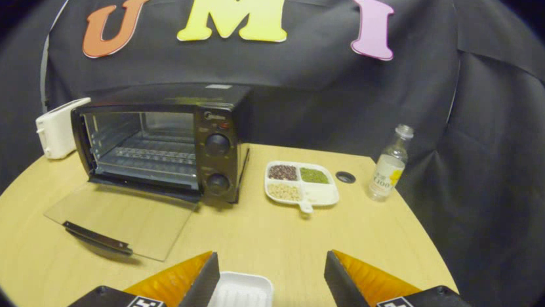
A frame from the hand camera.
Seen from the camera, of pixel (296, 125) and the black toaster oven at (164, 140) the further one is pixel (296, 125).
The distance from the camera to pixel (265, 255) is 28.2 cm.
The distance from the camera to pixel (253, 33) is 57.2 cm.
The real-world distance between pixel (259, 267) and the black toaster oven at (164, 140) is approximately 42.0 cm.
